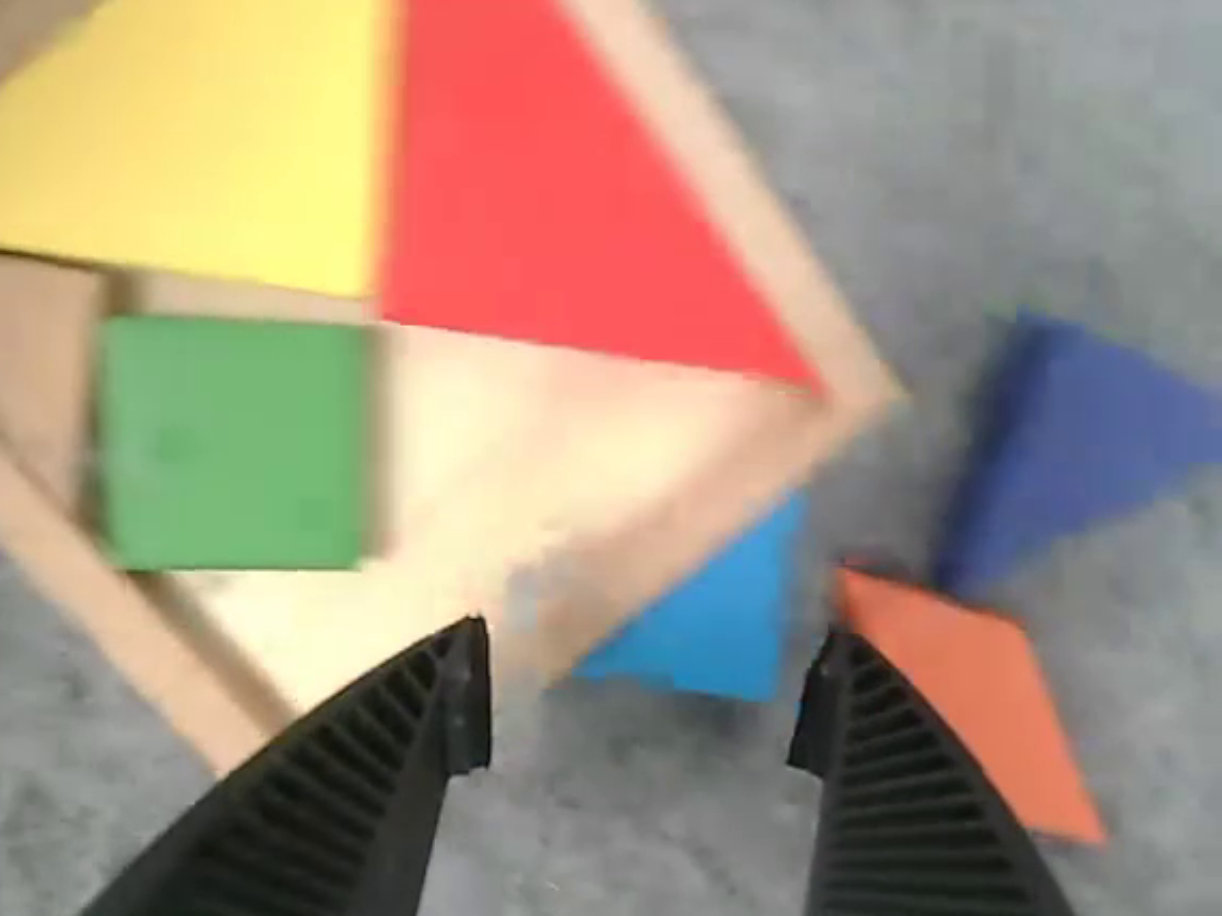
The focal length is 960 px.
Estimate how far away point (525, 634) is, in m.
0.154
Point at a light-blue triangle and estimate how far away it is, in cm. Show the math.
Position in the image: (707, 615)
Opposite edges: (685, 578), (773, 690)
Apparent size = √((773 − 685)² + (690 − 578)²) = 142 px
Real size ≈ 2.4 cm
Distance = focal length × real size / apparent size = 960 × 2.4 / 142 = 16.2 cm
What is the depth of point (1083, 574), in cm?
17.5
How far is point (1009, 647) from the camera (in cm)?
16.6
